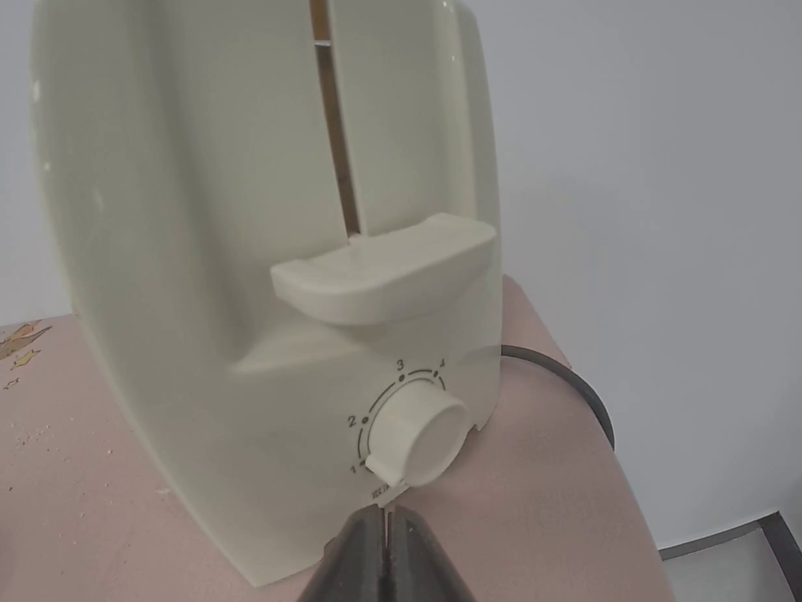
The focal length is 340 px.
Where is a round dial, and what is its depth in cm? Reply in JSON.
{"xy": [422, 424], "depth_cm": 8.2}
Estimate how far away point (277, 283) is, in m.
0.06
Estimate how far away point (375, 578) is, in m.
0.06
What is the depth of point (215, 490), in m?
0.07
